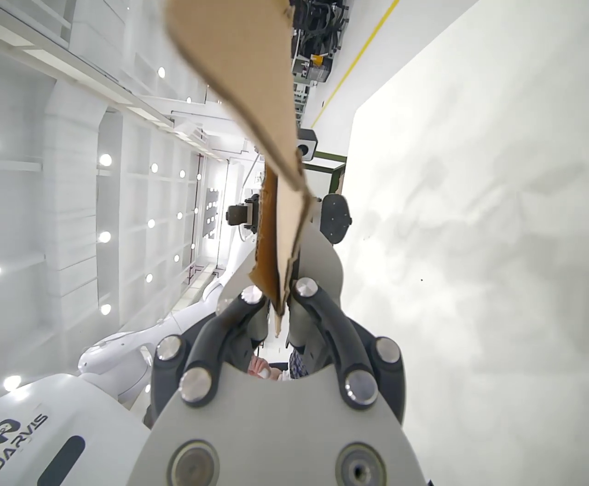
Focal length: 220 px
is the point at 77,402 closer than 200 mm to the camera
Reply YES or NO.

NO

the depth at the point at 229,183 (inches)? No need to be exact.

Approx. 270 in

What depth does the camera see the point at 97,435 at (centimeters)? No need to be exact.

Approx. 26 cm

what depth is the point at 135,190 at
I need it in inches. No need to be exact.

Approx. 184 in

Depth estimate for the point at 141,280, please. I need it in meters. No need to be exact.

Approx. 4.98 m

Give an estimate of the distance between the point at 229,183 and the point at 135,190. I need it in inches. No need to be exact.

Approx. 107 in

